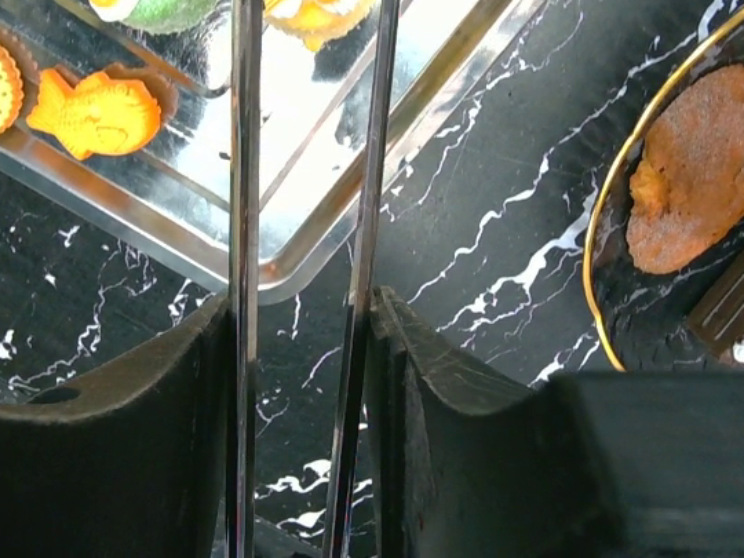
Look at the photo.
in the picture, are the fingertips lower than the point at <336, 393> No.
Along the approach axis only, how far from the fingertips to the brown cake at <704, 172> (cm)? 7.6 centimeters in the pointing direction.
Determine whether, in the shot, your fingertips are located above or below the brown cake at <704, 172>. In the shot, the fingertips are below the brown cake at <704, 172>.
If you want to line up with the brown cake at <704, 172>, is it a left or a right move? I'm going with right.
